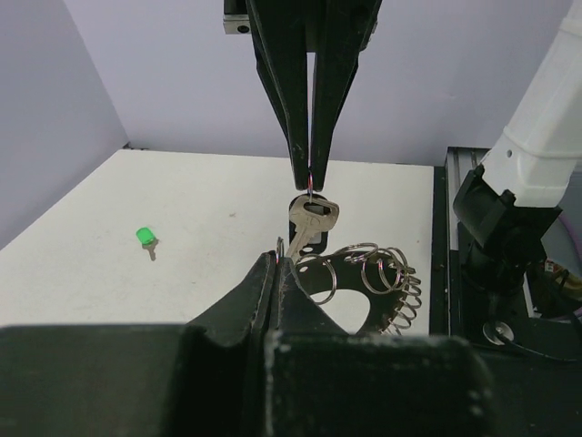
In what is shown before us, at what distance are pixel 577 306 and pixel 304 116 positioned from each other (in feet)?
1.411

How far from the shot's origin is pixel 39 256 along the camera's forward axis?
0.585 metres

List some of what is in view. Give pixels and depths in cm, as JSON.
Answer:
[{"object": "green-headed key", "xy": [145, 238], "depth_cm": 58.1}, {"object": "silver key", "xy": [312, 218], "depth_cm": 18.0}]

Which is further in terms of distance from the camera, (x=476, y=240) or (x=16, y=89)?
(x=16, y=89)

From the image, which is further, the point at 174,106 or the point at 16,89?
the point at 174,106

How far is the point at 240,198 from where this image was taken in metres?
0.637

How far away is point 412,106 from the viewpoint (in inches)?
24.57

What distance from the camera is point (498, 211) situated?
338 millimetres

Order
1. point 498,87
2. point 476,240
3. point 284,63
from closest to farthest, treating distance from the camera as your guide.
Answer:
point 284,63, point 476,240, point 498,87

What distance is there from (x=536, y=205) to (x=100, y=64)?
83.0 centimetres

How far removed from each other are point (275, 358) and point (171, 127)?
0.858m

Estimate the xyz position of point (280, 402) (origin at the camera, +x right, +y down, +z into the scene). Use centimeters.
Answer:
(-0.1, 1.5, 3.0)

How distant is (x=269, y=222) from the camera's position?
57.6cm

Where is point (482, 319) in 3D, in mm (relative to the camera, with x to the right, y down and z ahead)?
(217, 108, 398)

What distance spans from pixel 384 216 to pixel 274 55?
44.3 cm

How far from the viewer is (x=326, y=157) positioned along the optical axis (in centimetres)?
16.9

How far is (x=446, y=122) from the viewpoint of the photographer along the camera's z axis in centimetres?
62.5

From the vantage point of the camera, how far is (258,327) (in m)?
0.077
